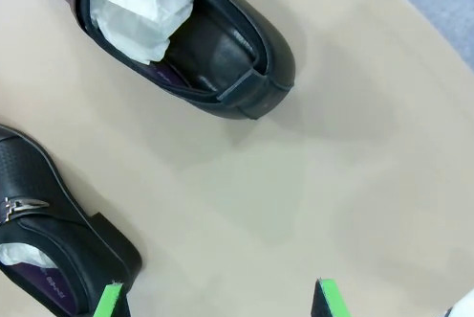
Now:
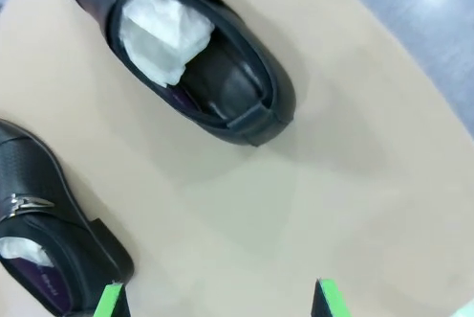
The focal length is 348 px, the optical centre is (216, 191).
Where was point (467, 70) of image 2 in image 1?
[469, 26]
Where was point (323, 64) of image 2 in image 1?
[321, 24]
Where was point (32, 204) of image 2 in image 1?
[25, 206]
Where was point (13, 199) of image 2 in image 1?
[6, 203]
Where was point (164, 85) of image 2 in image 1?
[147, 63]
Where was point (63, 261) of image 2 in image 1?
[64, 263]
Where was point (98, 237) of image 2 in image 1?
[100, 233]
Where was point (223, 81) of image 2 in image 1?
[212, 52]
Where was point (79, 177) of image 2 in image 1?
[75, 172]
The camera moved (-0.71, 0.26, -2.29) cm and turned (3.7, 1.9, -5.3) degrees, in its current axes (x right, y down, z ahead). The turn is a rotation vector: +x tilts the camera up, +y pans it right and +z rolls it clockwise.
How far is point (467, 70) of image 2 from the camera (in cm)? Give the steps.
Same point in image 1: (469, 26)
Lens distortion: too large to triangulate
Estimated depth ≈ 86.4 cm
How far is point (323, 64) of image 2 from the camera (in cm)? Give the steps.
Same point in image 1: (321, 24)
Lens distortion: too large to triangulate
Estimated depth ≈ 25.7 cm
